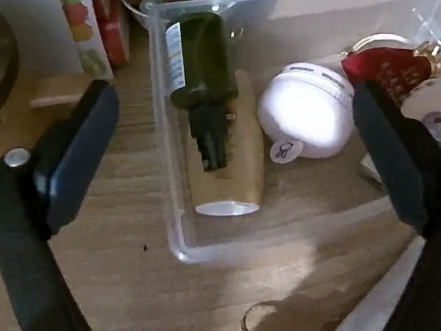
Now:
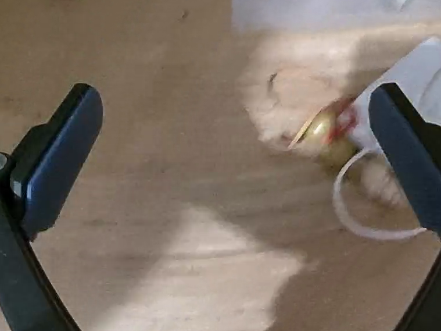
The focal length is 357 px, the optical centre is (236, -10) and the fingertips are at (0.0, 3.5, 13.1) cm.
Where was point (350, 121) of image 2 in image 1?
out of view
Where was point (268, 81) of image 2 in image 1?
[242, 319]
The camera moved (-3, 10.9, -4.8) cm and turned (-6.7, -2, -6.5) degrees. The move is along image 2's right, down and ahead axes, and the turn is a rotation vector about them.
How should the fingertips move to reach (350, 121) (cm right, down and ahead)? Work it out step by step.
In image 1: out of view, so can't triangulate
Depth by eye ≈ 17.0 cm
Right of the camera ≈ 5.9 cm
Down from the camera ≈ 6.8 cm
From the fingertips = (right, down, depth) - fingertips = (5.9, 6.8, 17.0) - (0.0, 3.5, 13.1) = (5.9, 3.3, 3.9) cm
Would the fingertips close on that exact spot? no
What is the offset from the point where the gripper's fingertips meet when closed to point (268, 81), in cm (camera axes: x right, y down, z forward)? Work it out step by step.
In image 1: (242, 319)
Lens distortion: too large to triangulate
Depth by eye ≈ 20.3 cm
Right of the camera = (x - centre x) * depth / focal length = (268 - 236) * 20.3 / 357 = 1.8 cm
Down from the camera = (y - centre y) * depth / focal length = (81 - (-10)) * 20.3 / 357 = 5.2 cm
From the fingertips = (right, down, depth) - fingertips = (1.8, 5.2, 20.3) - (0.0, 3.5, 13.1) = (1.8, 1.7, 7.2) cm
Would the fingertips close on that exact spot? no
